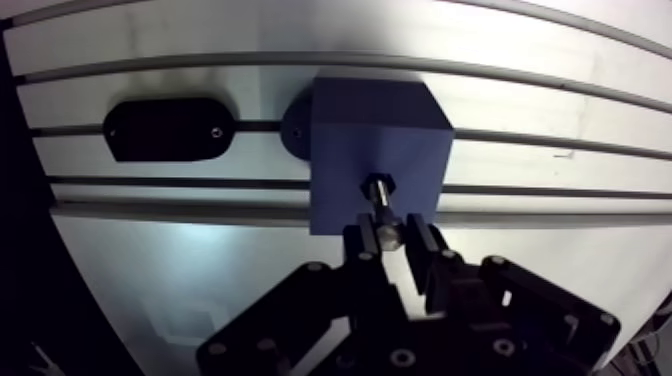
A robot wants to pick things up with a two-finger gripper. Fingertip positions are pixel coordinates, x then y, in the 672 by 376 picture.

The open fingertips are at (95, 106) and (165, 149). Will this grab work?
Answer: No

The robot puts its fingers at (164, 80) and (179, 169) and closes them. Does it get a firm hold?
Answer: Yes

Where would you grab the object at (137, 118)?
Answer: [[158, 85], [176, 166]]

